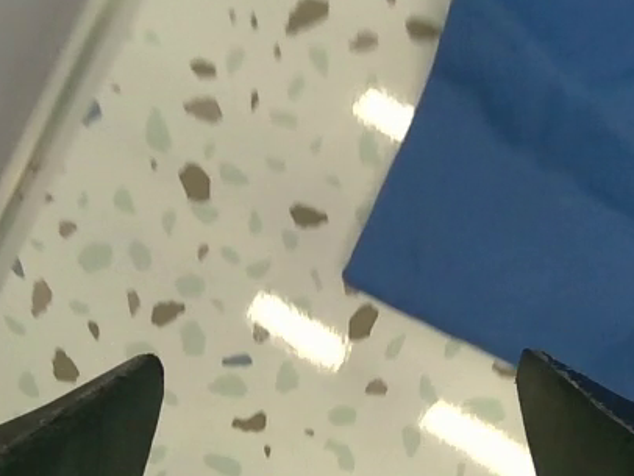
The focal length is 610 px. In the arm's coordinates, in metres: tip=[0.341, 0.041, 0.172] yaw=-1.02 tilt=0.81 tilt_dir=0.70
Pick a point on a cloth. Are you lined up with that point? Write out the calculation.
Cloth: at (622, 194)
Going straight down, the gripper lands at: (402, 297)
Error right in the picture: about 0.104 m
Error up in the picture: about 0.050 m
Picture right, in the arm's axes = (cos(yaw), sin(yaw)) = (cos(-1.02), sin(-1.02)) = (0.523, -0.852)
Picture up, in the arm's axes = (-sin(yaw), cos(yaw)) = (0.852, 0.523)
Move = error right * picture right + error up * picture up = 0.104 * (0.523, -0.852) + 0.050 * (0.852, 0.523) = (0.097, -0.062) m
New position = tip + move = (0.341, 0.041) + (0.097, -0.062) = (0.438, -0.021) m
Distance to move = sqrt(0.097^2 + (-0.062)^2) = 0.115 m
Lined up (within 0.02 m)? 0.115 >= 0.02, so no
